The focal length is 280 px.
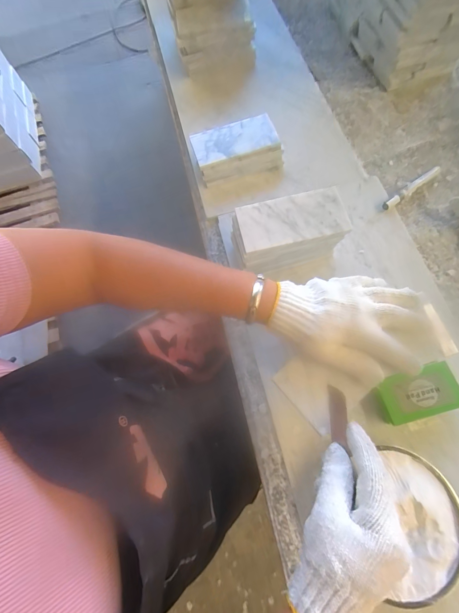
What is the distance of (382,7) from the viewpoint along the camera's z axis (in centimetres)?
56.1

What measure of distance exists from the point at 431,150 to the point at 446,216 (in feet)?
0.474

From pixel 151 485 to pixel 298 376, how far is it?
17.7cm

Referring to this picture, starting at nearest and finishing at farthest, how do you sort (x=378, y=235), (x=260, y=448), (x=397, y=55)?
1. (x=260, y=448)
2. (x=378, y=235)
3. (x=397, y=55)

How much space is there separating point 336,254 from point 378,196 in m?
0.140

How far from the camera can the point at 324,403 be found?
0.295 meters

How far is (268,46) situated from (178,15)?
199 millimetres

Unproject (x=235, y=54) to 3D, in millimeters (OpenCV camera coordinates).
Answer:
(14, -538, 608)

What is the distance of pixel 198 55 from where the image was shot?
59.1cm

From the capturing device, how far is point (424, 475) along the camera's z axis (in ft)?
1.076

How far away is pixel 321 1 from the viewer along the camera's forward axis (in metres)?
0.714

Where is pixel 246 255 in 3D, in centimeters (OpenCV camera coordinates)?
(2.4, -7.3, 40.4)

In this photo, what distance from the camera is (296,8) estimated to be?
70.6 cm

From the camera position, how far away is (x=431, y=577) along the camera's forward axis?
1.006ft

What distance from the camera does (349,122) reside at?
0.579 metres

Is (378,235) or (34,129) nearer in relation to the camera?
(378,235)

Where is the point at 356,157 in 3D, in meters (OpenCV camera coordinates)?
(0.243, -0.284, 0.543)

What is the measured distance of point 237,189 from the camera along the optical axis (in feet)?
1.764

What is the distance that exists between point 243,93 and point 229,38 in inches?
3.81

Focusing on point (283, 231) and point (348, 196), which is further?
point (348, 196)

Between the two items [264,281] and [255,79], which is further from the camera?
[255,79]

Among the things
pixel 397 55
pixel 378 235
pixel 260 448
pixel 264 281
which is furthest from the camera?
pixel 397 55

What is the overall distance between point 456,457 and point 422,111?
633mm
